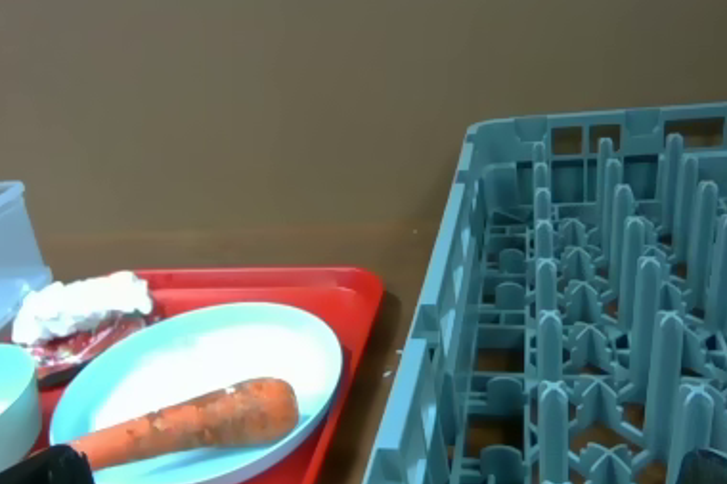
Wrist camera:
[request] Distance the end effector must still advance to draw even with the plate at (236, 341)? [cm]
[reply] It's 31.9 centimetres.
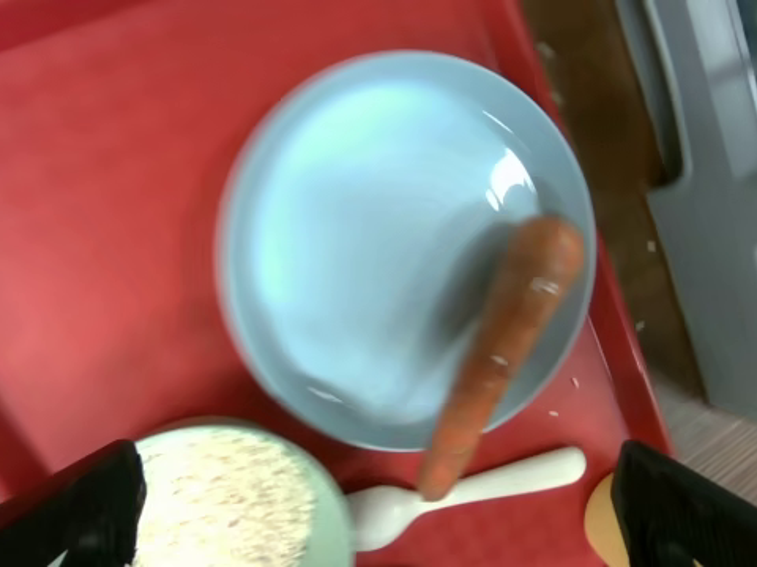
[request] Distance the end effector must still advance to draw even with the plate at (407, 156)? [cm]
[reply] It's 17.8 centimetres.
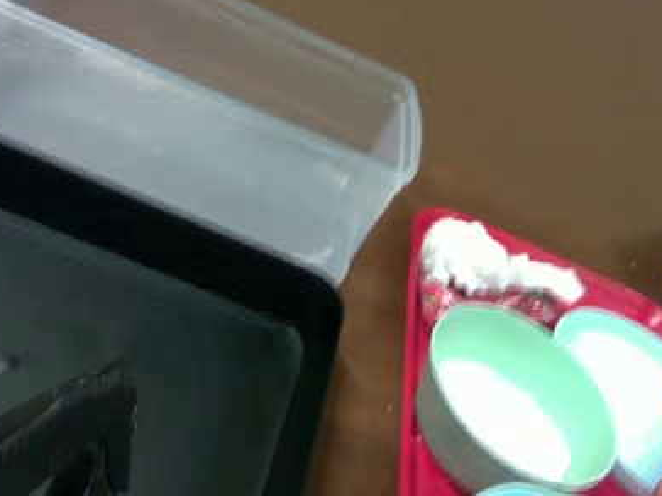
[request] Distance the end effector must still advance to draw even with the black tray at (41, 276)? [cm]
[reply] It's 16.0 centimetres.
